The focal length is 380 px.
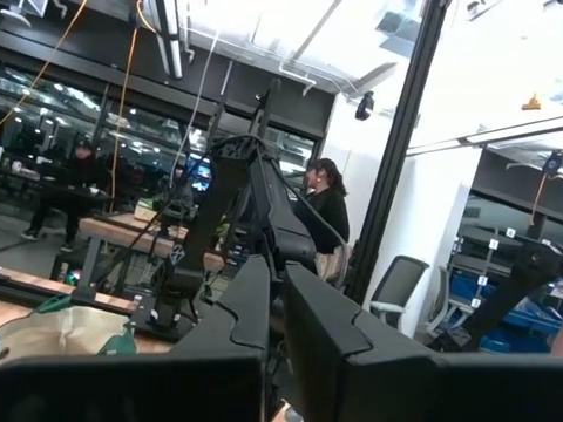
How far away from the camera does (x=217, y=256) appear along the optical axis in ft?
6.90

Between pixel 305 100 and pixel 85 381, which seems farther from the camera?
pixel 305 100

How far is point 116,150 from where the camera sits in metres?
4.44

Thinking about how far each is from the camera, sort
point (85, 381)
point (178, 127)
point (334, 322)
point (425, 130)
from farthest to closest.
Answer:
point (178, 127)
point (425, 130)
point (334, 322)
point (85, 381)

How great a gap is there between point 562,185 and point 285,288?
246.51 inches

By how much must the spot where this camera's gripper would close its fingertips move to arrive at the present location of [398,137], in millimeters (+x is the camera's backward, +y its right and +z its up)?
(-703, 239, 172)

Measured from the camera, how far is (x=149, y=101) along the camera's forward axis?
463.4 centimetres

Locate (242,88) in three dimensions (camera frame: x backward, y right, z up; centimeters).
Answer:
(-484.4, -51.1, 156.4)

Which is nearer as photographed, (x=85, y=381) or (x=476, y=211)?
(x=85, y=381)

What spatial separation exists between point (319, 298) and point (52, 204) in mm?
4705

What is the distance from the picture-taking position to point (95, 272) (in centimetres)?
213.3

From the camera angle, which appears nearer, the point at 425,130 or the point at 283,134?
the point at 425,130

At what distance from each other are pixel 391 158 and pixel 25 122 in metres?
4.84

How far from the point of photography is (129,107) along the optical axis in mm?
4584

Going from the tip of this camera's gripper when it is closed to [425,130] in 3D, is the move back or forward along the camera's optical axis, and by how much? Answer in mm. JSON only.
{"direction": "forward", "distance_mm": 4054}

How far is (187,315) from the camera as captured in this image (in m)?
0.75

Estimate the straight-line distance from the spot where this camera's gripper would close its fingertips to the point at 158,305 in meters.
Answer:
0.68

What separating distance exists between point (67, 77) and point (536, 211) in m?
6.21

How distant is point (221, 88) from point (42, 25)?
2.32 m

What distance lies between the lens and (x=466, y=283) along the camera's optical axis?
454.0 cm

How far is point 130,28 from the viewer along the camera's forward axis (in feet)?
15.11

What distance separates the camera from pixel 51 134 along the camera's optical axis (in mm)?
4314

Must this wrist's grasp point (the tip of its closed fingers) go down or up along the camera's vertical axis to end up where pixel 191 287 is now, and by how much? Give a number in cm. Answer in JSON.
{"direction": "down", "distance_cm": 12.9}

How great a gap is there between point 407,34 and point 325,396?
3493 millimetres

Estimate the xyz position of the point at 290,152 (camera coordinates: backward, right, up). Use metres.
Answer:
(-5.113, 0.105, 0.772)

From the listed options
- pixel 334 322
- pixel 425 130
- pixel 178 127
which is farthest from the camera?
pixel 178 127

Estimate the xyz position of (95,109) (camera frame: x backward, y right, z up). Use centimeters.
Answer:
(-448.6, -228.6, 124.7)
